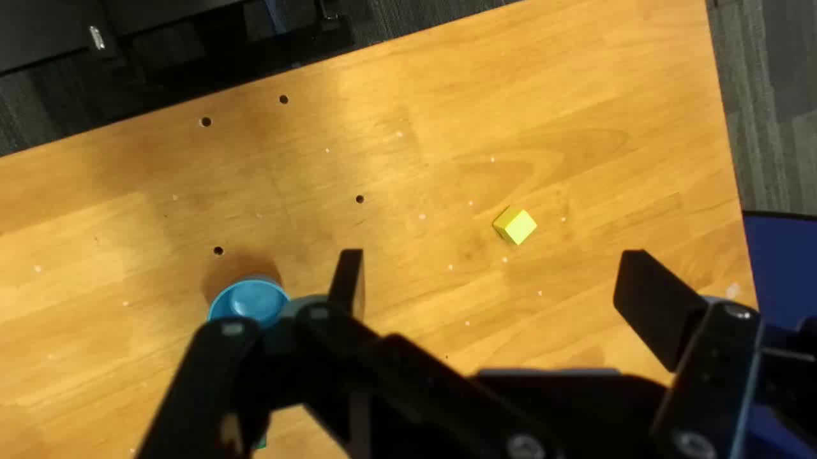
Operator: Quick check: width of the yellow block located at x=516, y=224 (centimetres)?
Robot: Somewhere near 4.3cm.
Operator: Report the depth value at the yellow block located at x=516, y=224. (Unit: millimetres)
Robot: Roughly 559mm from the viewpoint.
